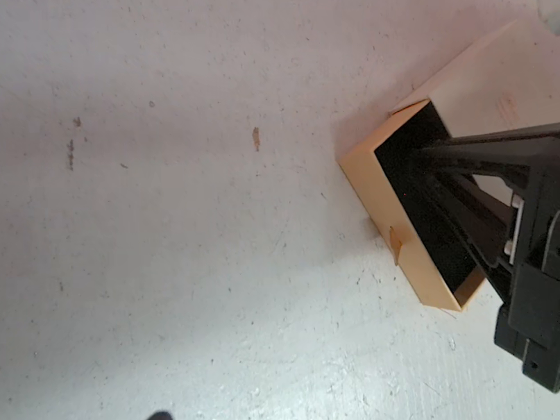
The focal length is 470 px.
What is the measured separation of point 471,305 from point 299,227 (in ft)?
0.381

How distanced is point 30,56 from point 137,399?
0.119 meters

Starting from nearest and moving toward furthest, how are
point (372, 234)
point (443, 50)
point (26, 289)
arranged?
point (26, 289) < point (372, 234) < point (443, 50)

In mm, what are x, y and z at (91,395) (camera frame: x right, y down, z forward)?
(-61, 58, 183)

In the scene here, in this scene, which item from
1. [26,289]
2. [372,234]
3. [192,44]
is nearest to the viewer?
[26,289]

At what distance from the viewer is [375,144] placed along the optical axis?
0.212 m

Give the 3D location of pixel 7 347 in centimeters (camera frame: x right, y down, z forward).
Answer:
(-8.3, 4.0, 17.6)

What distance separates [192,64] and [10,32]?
2.35 inches

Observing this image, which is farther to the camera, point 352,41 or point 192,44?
point 352,41

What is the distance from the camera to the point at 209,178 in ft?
0.668

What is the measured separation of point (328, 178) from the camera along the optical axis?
0.739 ft

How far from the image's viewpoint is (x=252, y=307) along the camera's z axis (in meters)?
0.207

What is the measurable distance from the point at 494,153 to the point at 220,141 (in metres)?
0.116

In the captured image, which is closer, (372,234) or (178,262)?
(178,262)

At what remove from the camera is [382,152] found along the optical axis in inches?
8.31

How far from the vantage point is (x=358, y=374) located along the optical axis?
0.734ft

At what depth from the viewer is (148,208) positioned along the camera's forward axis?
19.4 centimetres

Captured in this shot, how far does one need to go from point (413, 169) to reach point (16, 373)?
0.165 meters

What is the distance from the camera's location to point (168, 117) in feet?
0.653

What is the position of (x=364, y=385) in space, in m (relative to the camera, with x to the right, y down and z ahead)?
(0.042, 0.078, 0.224)

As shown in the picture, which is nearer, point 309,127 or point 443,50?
point 309,127

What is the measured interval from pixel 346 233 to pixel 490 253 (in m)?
0.069

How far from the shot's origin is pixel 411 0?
25.6cm
